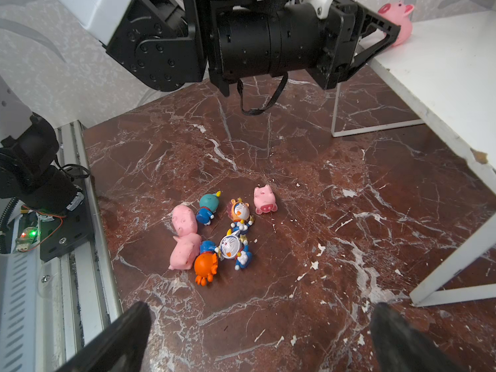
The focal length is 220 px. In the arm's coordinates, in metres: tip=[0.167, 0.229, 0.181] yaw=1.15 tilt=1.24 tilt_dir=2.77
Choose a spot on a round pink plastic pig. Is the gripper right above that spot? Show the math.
Round pink plastic pig: pixel (396, 12)
Going straight down, the gripper lands at: (278, 371)
Error right in the picture ≈ 0.161 m
Error up in the picture ≈ 0.267 m
Picture right, in the arm's axes = (cos(yaw), sin(yaw)) = (cos(1.15), sin(1.15)) = (0.408, 0.913)
Picture up, in the arm's axes = (-sin(yaw), cos(yaw)) = (-0.913, 0.408)
Move = error right × picture right + error up × picture up = 0.161 × (0.408, 0.913) + 0.267 × (-0.913, 0.408) = (-0.178, 0.256) m
New position = tip + move = (0.167, 0.229) + (-0.178, 0.256) = (-0.011, 0.485) m
Length of the move = √((-0.178)² + 0.256²) = 0.312 m
Lined up (within 0.02 m)? 0.312 ≥ 0.02, so no
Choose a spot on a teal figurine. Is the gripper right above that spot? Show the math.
Teal figurine: pixel (209, 202)
Going straight down, the gripper lands at: (278, 371)
Error right in the picture ≈ -0.088 m
Error up in the picture ≈ 0.185 m
Picture right, in the arm's axes = (cos(yaw), sin(yaw)) = (cos(1.15), sin(1.15)) = (0.408, 0.913)
Picture up, in the arm's axes = (-sin(yaw), cos(yaw)) = (-0.913, 0.408)
Move = error right × picture right + error up × picture up = -0.088 × (0.408, 0.913) + 0.185 × (-0.913, 0.408) = (-0.205, -0.005) m
New position = tip + move = (0.167, 0.229) + (-0.205, -0.005) = (-0.038, 0.224) m
Length of the move = √((-0.205)² + (-0.005)²) = 0.205 m
Lined up (within 0.02 m)? 0.205 ≥ 0.02, so no
